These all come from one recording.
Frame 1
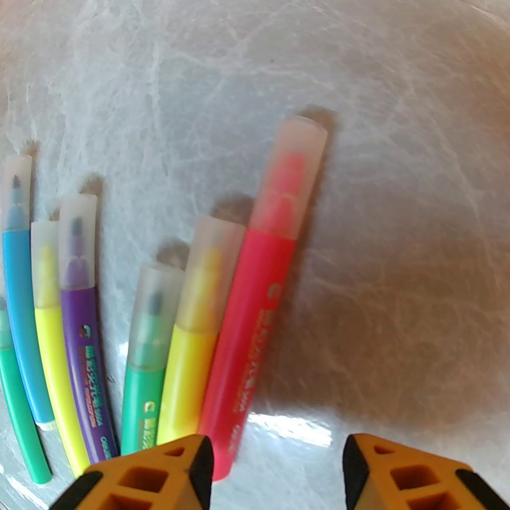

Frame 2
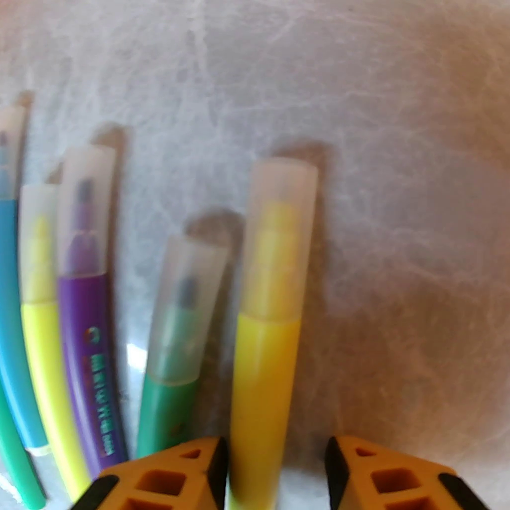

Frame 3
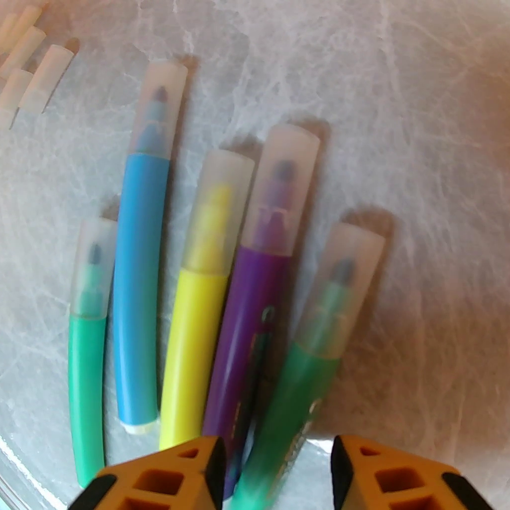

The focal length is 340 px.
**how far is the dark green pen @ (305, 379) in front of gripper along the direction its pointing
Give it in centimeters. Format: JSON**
{"estimate_cm": 1.1}

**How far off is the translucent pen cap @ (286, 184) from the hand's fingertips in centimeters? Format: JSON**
{"estimate_cm": 7.6}

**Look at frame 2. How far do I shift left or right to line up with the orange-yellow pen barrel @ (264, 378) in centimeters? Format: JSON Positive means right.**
{"right_cm": -0.3}

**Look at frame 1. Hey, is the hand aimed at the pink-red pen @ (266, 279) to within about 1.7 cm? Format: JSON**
{"estimate": false}

